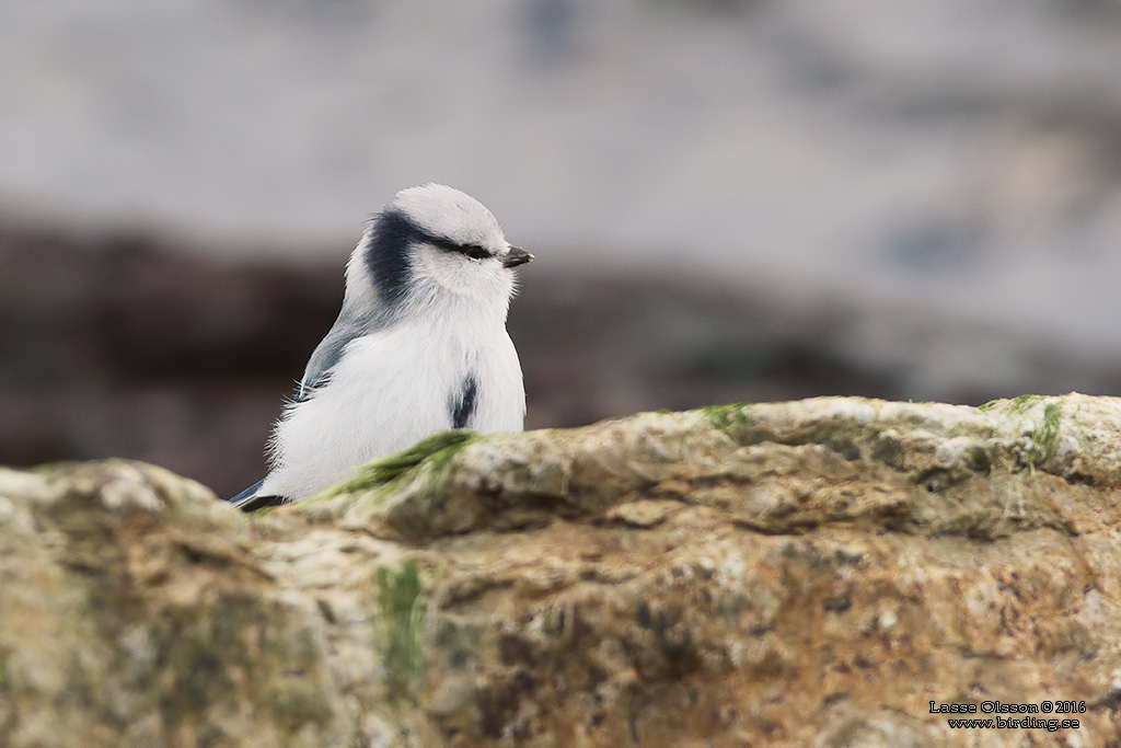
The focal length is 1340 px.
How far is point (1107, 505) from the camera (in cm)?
20.4
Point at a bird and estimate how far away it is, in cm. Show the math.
Location: (405, 346)
Edge pixels: (250, 510), (493, 215)
Size in the image = sqrt((493 - 250)^2 + (510 - 215)^2) = 382 px
Actual size ≈ 7.0 cm
Distance from the camera = focal length * actual size / size in the image = 1340 * 7.0 / 382 = 24.6 cm
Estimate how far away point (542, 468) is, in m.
0.186
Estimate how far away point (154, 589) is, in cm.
16.7
